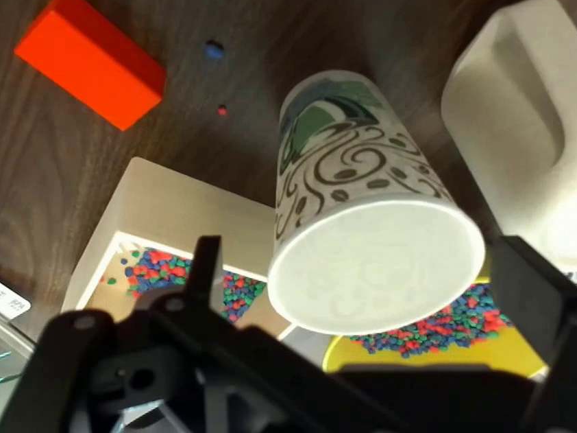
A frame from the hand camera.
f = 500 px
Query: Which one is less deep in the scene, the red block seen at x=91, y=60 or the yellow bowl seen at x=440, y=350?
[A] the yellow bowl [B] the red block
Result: B
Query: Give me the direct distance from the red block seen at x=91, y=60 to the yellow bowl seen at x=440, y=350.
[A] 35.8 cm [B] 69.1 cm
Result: A
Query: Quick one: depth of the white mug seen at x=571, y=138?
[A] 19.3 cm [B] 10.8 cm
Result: A
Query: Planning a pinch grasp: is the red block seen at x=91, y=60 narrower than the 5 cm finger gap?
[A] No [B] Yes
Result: B
